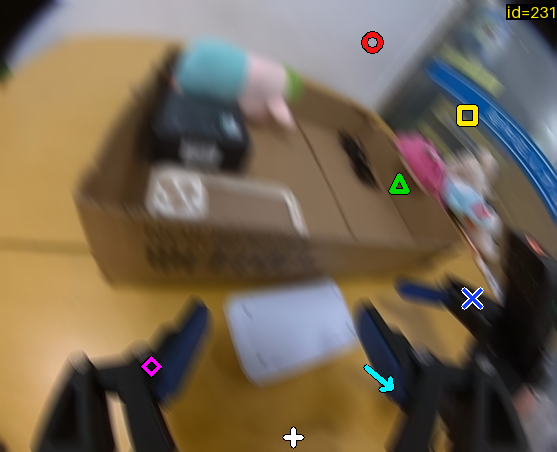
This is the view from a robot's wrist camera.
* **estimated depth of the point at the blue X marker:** 7 inches
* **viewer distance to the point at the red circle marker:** 28 inches
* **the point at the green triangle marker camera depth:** 16 inches
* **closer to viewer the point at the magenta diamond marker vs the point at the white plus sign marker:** the point at the magenta diamond marker
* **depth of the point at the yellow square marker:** 26 inches
